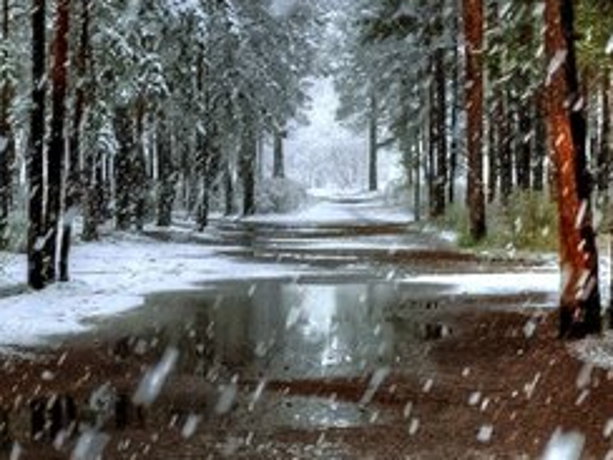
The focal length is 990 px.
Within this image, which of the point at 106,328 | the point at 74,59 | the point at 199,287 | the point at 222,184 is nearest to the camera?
the point at 106,328

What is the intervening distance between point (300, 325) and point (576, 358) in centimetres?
415

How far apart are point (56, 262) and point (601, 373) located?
11.9m

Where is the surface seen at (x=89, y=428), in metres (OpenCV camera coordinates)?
(-1.85, 1.69, 8.28)

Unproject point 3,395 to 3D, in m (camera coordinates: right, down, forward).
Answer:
(-2.96, 1.62, 9.48)

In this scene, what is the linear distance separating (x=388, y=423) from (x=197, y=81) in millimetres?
24477

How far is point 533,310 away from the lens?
15.4m

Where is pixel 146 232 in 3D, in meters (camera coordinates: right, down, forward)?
(-5.49, 0.09, 33.69)

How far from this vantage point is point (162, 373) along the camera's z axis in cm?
1068

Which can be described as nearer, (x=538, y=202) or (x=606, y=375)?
(x=606, y=375)

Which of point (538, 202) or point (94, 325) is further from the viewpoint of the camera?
point (538, 202)

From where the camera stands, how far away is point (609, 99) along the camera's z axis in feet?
95.0

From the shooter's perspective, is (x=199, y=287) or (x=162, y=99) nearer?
(x=199, y=287)

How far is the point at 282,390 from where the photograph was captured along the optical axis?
9943 mm

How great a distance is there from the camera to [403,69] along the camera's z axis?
4162 cm

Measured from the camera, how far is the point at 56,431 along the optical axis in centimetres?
819

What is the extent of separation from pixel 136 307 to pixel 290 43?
28.3m

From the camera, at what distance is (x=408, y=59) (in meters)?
40.3

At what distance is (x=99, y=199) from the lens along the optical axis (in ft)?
99.8

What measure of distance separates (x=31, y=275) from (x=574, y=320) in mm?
9652

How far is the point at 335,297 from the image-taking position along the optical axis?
57.4 ft

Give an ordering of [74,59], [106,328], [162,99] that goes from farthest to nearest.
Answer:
[162,99], [74,59], [106,328]

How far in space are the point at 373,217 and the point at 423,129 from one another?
24.4ft
